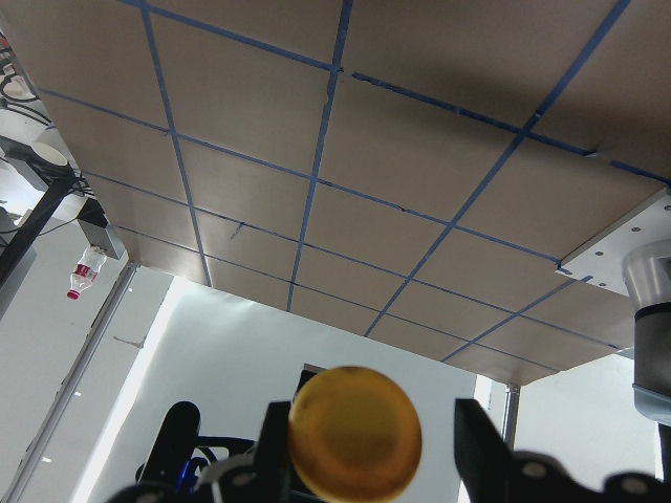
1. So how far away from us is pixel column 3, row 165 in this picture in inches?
49.5
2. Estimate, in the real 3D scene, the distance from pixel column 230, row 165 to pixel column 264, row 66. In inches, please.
9.9
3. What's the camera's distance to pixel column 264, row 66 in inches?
24.1
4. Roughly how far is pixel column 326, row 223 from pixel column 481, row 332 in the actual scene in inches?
20.4
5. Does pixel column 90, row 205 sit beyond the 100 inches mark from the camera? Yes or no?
no
